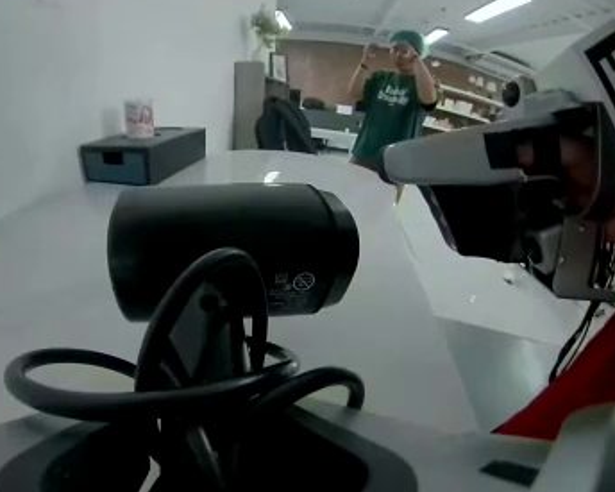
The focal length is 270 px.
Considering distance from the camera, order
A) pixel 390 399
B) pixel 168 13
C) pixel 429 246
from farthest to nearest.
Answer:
pixel 429 246 > pixel 168 13 > pixel 390 399

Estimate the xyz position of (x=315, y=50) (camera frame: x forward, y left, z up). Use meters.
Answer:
(4.945, -0.399, 3.813)

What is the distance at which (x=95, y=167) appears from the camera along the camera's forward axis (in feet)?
1.189

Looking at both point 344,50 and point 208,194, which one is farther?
point 344,50

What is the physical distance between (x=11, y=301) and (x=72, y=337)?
0.085m

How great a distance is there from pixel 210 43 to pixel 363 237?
970 millimetres

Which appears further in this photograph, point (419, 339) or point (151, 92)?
point (151, 92)

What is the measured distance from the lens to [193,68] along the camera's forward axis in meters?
0.751

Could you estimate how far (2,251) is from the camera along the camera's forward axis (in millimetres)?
172

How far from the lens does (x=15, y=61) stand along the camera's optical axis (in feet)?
0.618

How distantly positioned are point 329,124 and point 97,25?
4966 millimetres

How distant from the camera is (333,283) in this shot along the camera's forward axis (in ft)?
0.426

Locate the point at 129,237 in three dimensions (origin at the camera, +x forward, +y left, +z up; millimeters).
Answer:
(93, 71, 5)

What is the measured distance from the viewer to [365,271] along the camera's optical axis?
285 mm

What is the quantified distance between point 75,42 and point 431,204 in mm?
568

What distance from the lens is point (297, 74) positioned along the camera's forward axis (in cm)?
515.2

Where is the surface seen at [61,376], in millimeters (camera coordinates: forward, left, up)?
(107, 143, -83)

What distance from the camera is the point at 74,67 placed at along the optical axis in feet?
0.982

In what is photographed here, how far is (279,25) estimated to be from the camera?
117.5 centimetres

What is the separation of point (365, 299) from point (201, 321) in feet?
0.583

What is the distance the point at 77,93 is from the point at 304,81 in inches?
226.64

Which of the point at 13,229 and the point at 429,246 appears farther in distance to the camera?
the point at 429,246

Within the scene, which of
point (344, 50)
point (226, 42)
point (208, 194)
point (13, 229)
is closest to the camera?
point (208, 194)
